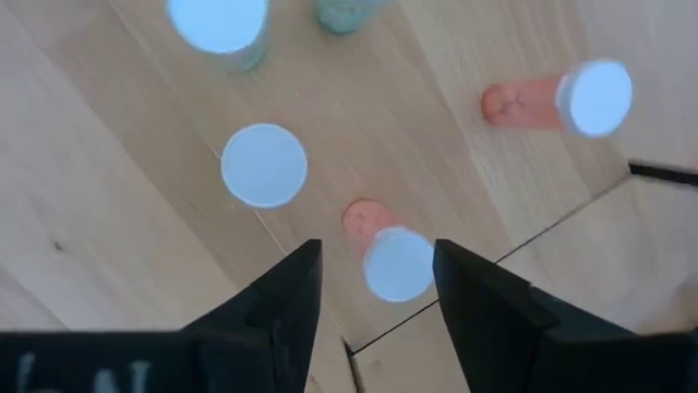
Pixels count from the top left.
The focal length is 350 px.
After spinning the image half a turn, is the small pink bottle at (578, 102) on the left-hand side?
yes
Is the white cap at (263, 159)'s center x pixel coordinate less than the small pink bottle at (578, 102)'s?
yes
